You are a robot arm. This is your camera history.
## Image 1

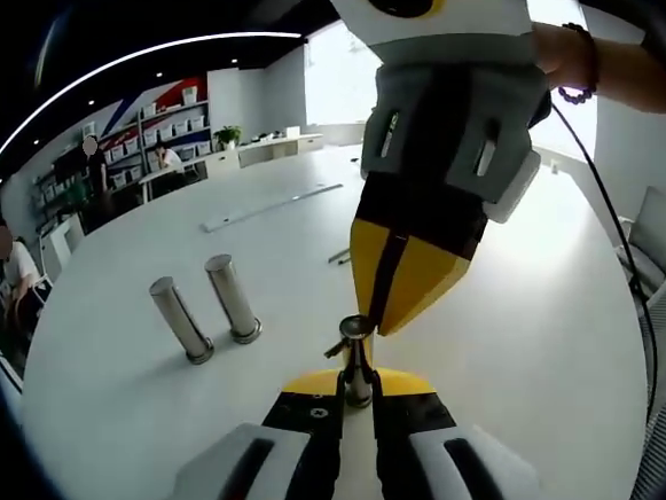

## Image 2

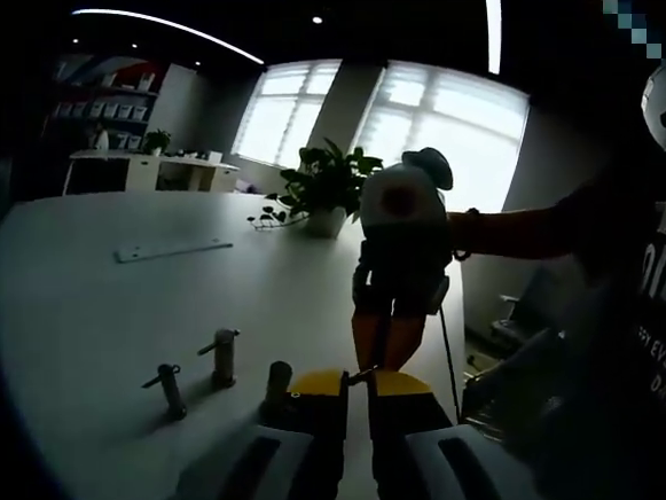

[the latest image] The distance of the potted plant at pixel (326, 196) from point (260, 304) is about 0.521 m.
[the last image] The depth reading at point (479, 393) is 0.266 m.
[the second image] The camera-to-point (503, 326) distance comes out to 1.455 m.
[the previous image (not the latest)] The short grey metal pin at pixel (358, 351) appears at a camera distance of 0.090 m.
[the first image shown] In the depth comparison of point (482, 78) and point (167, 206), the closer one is point (482, 78).
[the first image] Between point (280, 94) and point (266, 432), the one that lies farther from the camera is point (280, 94).
